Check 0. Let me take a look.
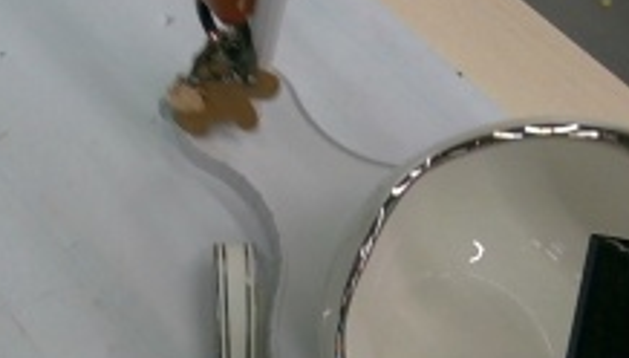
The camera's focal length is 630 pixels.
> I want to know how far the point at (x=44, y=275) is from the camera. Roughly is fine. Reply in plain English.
The depth is 25 cm.
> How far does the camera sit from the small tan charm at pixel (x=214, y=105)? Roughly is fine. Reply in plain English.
Depth: 26 cm.
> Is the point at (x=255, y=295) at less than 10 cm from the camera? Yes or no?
No.
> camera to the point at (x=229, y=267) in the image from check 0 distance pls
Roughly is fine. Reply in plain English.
The depth is 26 cm.
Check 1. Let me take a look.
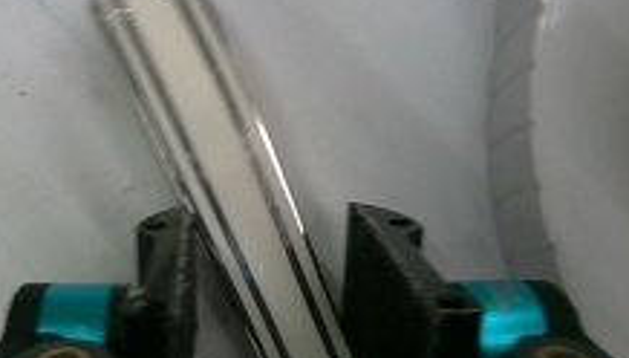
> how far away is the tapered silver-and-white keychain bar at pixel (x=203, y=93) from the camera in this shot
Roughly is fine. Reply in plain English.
The depth is 11 cm.
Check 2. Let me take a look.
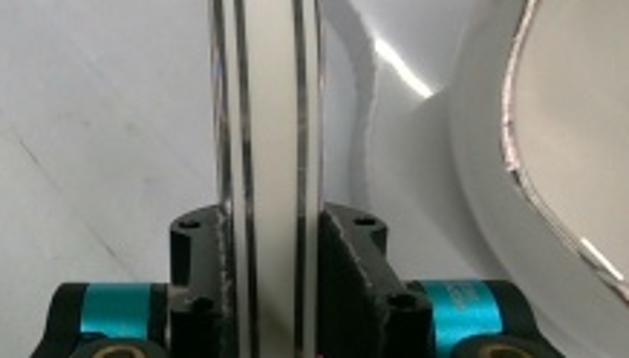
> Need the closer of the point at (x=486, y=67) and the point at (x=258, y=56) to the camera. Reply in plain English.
The point at (x=258, y=56), it seems.
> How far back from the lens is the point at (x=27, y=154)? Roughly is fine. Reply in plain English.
Somewhere near 19 cm.
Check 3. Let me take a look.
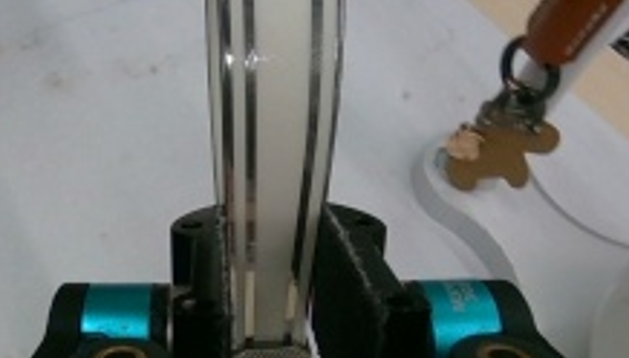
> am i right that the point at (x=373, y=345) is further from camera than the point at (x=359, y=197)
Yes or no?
No.
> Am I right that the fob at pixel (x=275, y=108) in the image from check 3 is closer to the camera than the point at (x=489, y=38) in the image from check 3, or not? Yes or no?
Yes.
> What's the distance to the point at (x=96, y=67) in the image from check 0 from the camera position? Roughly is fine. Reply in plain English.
Roughly 30 cm.
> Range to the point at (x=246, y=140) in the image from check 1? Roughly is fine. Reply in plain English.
Roughly 11 cm.
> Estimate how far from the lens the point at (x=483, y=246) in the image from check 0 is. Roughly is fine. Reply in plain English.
Maybe 25 cm.
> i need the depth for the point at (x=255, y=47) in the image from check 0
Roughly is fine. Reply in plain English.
Somewhere near 22 cm.
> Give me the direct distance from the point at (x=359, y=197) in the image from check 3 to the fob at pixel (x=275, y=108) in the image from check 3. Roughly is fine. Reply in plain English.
Estimated: 24 cm.
